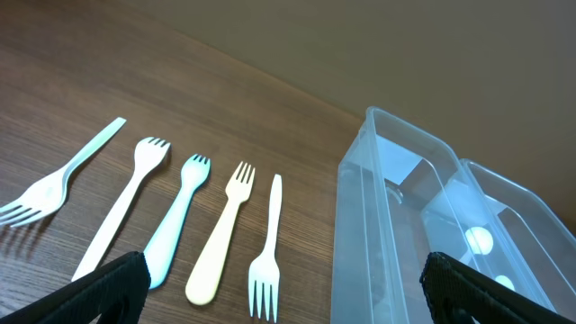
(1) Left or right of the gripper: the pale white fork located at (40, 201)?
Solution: Left.
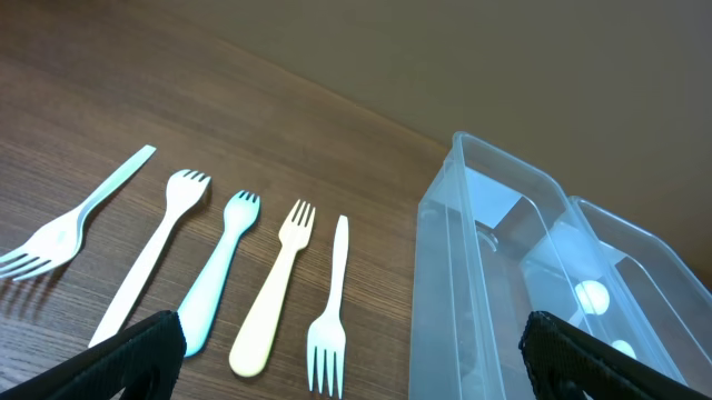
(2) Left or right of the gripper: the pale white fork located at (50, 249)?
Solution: Left.
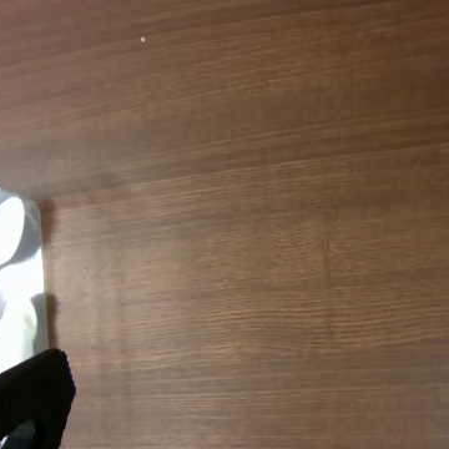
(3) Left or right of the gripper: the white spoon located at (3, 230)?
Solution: Left.
